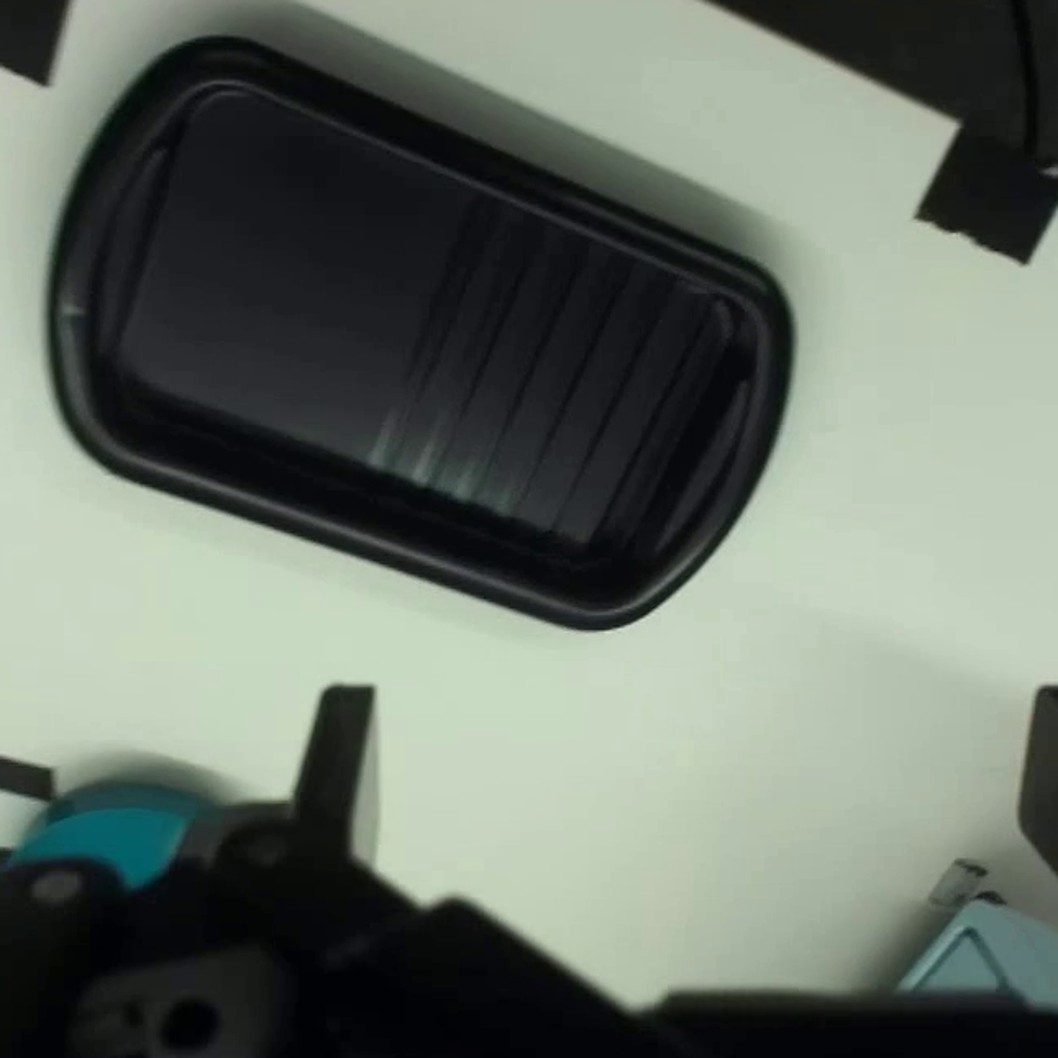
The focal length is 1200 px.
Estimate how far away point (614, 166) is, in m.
0.424
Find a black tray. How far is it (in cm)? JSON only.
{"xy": [396, 350], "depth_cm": 44.6}
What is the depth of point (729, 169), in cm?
42.7
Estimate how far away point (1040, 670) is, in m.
0.533
